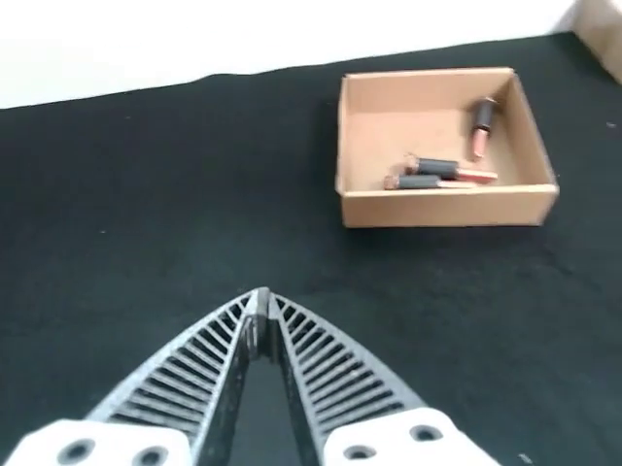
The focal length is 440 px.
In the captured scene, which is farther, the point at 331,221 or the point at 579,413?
the point at 331,221

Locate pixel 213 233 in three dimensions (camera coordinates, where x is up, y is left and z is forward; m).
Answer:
(-0.006, 0.069, 0.345)

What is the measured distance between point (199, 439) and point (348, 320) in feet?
0.73

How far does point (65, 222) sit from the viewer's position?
359 mm

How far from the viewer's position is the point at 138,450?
0.222 ft

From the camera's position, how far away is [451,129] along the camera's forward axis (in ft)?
1.27

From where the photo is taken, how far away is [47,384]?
28.3 cm

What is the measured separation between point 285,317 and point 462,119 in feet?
1.10

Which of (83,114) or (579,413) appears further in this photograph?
(83,114)

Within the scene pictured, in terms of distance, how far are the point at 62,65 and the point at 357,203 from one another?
1.100 feet

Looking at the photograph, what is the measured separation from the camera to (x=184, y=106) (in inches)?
17.17

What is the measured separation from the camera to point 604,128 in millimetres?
374

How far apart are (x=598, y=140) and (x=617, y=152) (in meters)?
0.02

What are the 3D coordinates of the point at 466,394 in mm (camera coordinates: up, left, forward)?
(-99, -96, 259)

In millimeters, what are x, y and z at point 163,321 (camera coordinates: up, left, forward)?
(-67, 95, 307)

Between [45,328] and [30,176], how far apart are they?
0.16 metres

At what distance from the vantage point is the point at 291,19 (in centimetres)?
43.6

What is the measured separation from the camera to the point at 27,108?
46.3cm

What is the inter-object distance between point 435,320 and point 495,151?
166 mm

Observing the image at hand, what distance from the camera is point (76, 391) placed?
0.913 feet

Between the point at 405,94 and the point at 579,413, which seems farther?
the point at 405,94
